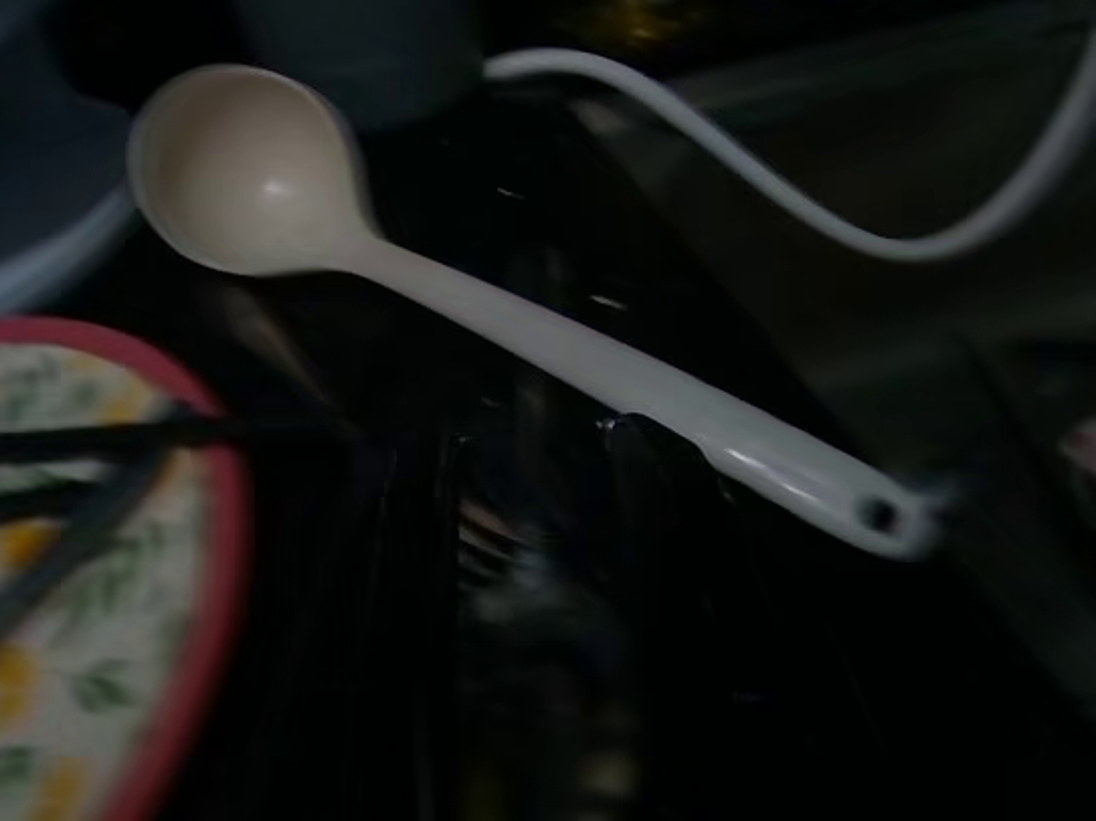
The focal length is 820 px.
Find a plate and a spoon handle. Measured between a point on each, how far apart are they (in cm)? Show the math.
Plate: at (73, 720), depth ≈ 16.7 cm
Spoon handle: at (824, 486), depth ≈ 18.3 cm
Difference in the image plane ≈ 16.7 cm
Depth difference = 18.3 - 16.7 = 1.6 cm
Straight-line distance = √(difference in the image plane² + depth difference²) = √(16.7² + 1.6²) = 16.8 cm
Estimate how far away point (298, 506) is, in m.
0.208
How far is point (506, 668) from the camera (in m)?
0.166
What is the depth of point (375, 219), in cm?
30.9
